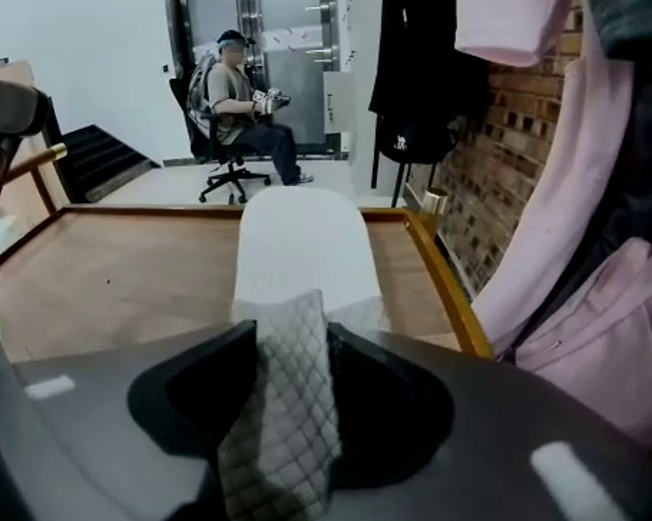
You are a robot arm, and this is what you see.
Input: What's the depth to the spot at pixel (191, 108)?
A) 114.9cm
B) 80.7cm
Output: A
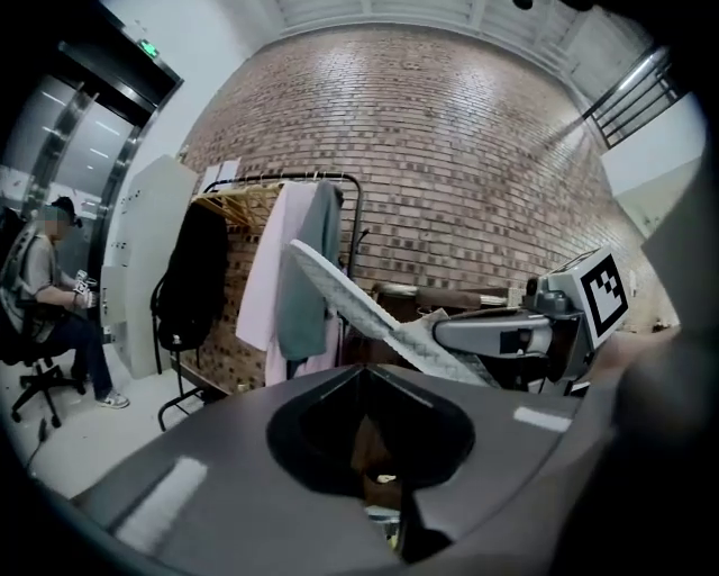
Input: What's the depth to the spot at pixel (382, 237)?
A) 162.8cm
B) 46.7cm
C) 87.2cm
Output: C
